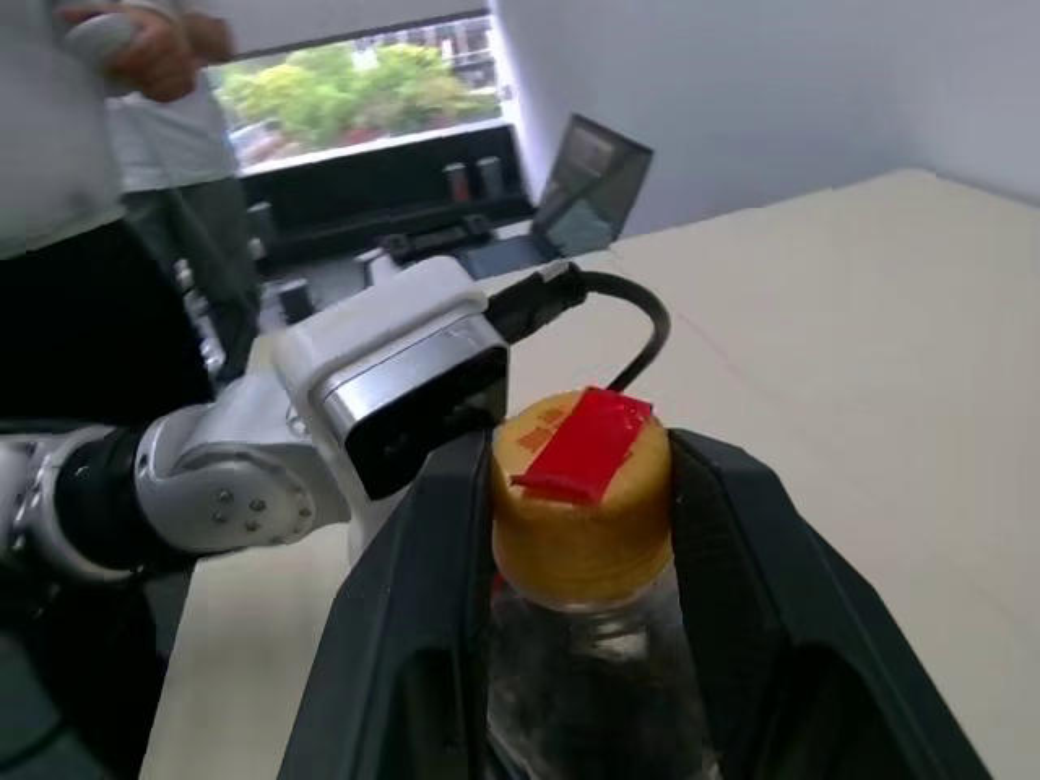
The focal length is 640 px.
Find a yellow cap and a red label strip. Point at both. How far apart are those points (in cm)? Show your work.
Yellow cap: at (569, 553), depth: about 8.8 cm
Red label strip: at (582, 455), depth: about 9.0 cm
Difference in the image plane: about 1.3 cm
Depth difference = 9.0 - 8.8 = 0.2 cm
Straight-line distance = sqrt(difference in the image plane^2 + depth difference^2) = sqrt(1.3^2 + 0.2^2) = 1.3 cm
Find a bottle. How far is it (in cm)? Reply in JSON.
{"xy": [593, 697], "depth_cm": 10.9}
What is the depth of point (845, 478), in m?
0.370
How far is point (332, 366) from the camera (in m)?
0.134
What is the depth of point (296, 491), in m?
0.220
